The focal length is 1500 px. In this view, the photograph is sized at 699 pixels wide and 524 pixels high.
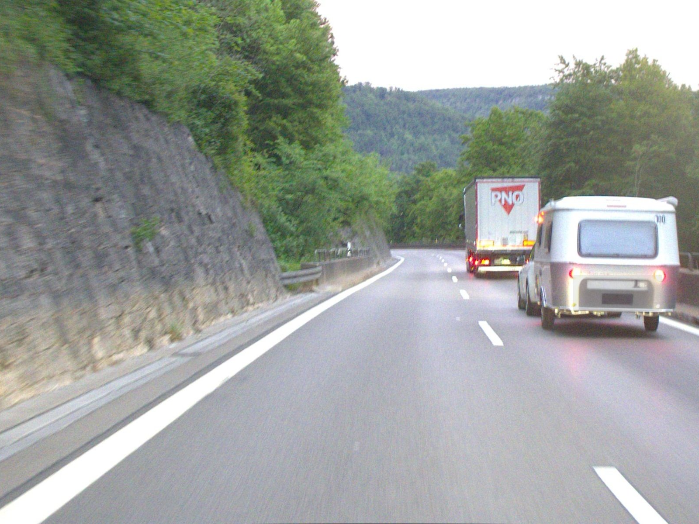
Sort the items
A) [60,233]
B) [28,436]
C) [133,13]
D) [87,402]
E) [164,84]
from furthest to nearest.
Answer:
1. [164,84]
2. [133,13]
3. [60,233]
4. [87,402]
5. [28,436]

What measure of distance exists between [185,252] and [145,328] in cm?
523

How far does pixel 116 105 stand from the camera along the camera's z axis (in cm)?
2321

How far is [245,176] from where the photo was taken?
119 feet

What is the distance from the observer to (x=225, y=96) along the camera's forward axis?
34.8 meters

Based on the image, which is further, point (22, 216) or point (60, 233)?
point (60, 233)

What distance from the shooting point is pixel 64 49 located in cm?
1974

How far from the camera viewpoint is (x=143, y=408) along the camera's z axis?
13051 millimetres

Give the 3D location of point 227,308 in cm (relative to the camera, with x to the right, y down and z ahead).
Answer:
(-215, 81, 2651)

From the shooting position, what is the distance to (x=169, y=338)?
20597 millimetres

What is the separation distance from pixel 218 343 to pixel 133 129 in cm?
419

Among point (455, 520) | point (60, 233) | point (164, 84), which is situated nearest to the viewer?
point (455, 520)

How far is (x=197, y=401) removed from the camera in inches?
537

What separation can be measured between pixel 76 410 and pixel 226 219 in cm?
1771

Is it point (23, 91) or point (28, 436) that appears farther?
point (23, 91)

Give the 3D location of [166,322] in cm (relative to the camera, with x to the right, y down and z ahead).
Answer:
(-252, 83, 2058)

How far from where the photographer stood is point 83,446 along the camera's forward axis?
35.4 ft

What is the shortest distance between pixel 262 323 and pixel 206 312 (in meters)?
2.39

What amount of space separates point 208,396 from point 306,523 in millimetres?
6223

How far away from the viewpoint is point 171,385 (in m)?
15.2

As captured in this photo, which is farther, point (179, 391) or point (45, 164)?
point (45, 164)

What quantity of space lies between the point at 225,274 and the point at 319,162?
172ft

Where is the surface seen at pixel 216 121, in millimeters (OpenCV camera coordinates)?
(-2954, -3097, 33132)
